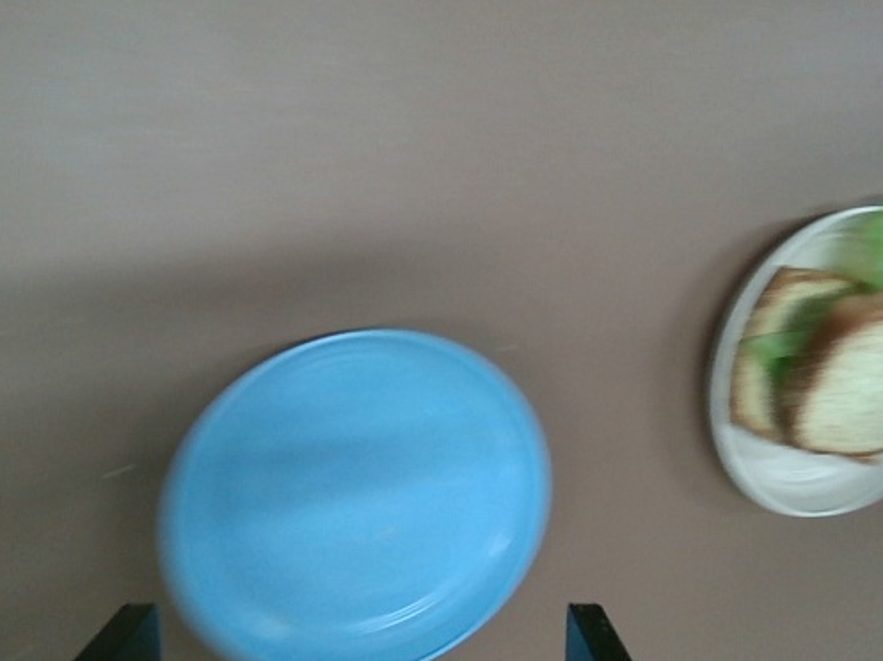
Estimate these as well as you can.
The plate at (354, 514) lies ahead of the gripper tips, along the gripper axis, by 0.212 m.
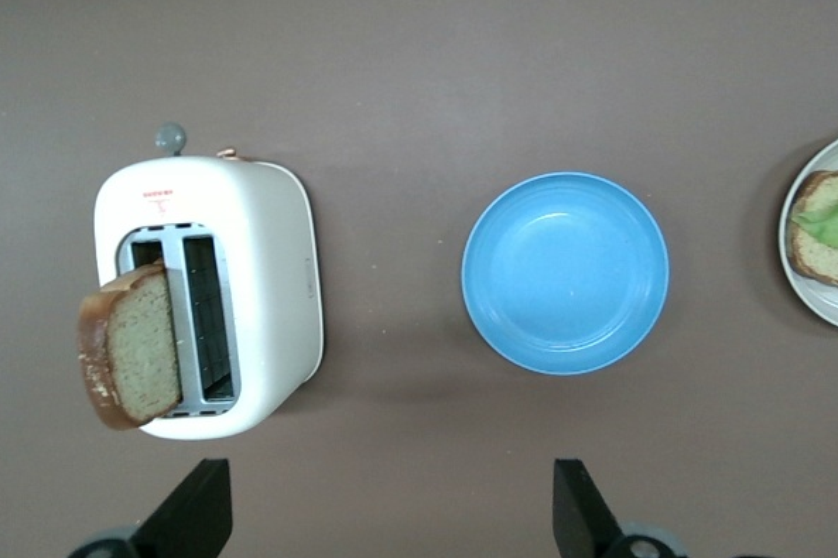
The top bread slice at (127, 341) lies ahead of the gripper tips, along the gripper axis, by 0.201 m.
